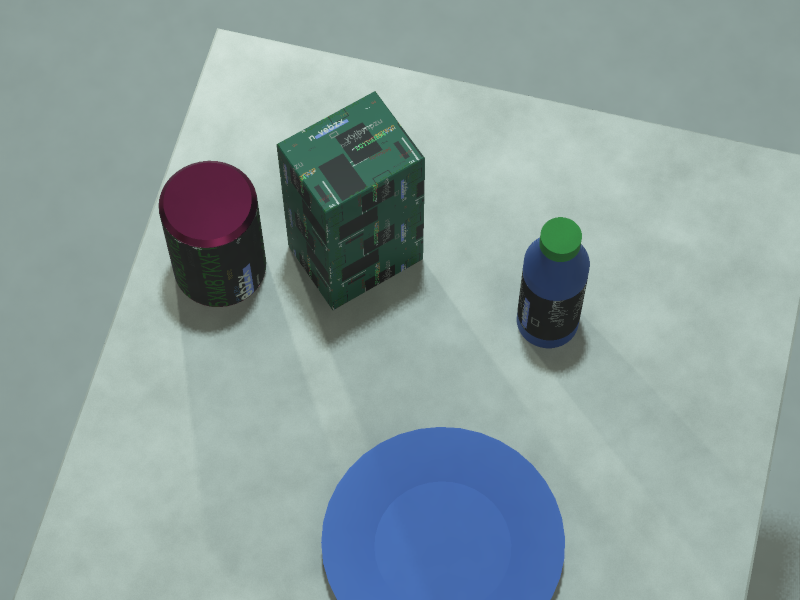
[request] Can you tell how far the plate at 443,522 is from the camera in meters? Digits only.
[reply] 1.41
[request] Can you tell how far point 466,525 is from the camera in meters? Digits only.
[reply] 1.41
[request] Can you tell how far the can at 213,233 is from the camera in meters? Digits only.
[reply] 1.40
[request] Can you tell how far the box at 353,199 is from the camera in meters? Digits only.
[reply] 1.36
[request] Can you tell how far point 381,586 is from the camera in meters? Digits only.
[reply] 1.39
[request] Can you tell how far the bottle at 553,285 is from the camera in meters? Digits only.
[reply] 1.39
[request] What depth would a depth sensor at the camera report for point 505,552 in meters? Digits only.
[reply] 1.40
[request] Which is more close to camera, point 67,171 or point 424,554?
[reply] point 424,554
